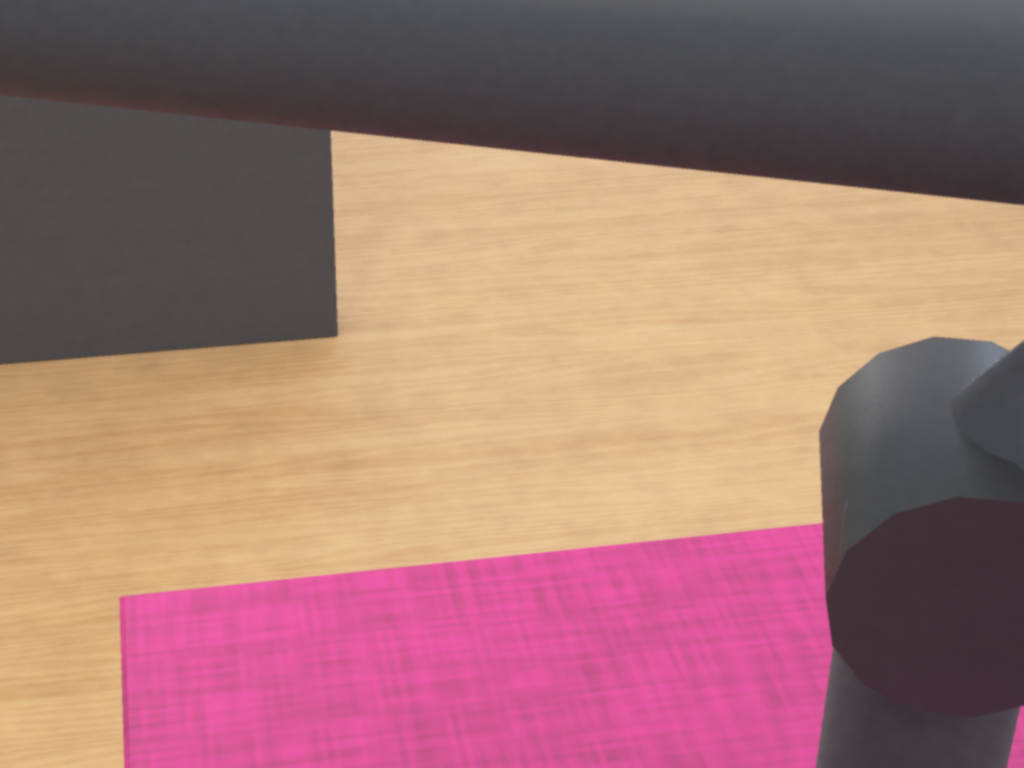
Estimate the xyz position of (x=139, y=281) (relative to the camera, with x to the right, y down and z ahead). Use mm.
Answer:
(-482, -133, 2412)

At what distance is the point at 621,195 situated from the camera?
2896 millimetres

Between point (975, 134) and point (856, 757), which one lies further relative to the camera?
point (856, 757)

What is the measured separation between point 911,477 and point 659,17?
101mm

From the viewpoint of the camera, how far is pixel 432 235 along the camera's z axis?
2.772 metres

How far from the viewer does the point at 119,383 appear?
7.906 ft

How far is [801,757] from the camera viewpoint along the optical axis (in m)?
0.565

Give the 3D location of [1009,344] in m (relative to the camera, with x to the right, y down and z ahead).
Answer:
(0.677, -0.054, 2.537)

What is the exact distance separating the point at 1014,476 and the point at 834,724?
82 mm

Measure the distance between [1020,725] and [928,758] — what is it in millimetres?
206

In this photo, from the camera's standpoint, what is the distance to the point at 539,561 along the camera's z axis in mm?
644

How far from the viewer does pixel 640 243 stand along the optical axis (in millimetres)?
2763

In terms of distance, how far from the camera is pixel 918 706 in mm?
369

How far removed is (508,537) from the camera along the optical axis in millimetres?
2148

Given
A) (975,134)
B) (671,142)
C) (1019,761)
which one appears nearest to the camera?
(975,134)

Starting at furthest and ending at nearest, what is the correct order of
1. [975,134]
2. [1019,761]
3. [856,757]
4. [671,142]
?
[1019,761], [856,757], [671,142], [975,134]

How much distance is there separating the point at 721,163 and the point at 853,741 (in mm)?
127

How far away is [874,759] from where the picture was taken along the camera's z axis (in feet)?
1.291

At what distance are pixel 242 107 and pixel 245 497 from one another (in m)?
1.824

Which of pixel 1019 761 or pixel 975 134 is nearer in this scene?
pixel 975 134

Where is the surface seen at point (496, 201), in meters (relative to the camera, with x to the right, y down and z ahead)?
(-0.024, -0.281, 2.870)
